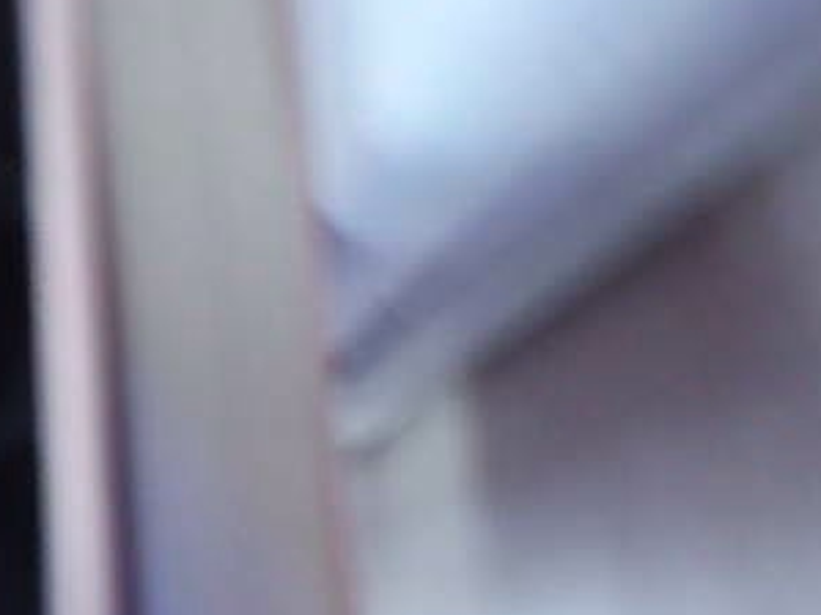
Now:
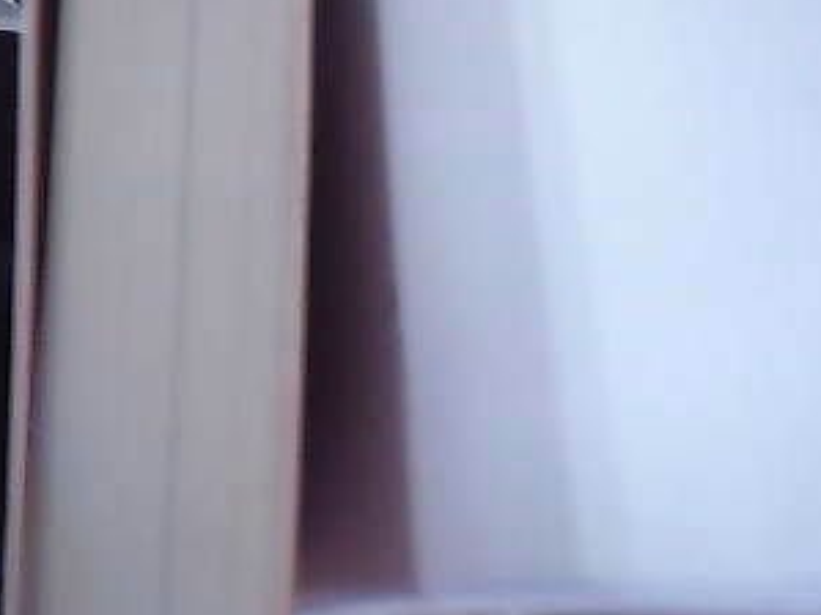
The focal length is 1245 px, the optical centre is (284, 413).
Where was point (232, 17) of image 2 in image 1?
out of view
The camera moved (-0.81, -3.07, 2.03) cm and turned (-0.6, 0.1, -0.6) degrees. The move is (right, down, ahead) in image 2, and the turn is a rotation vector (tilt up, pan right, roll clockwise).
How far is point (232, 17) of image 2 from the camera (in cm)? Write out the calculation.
In image 1: out of view, so can't triangulate
Estimated depth ≈ 7.5 cm
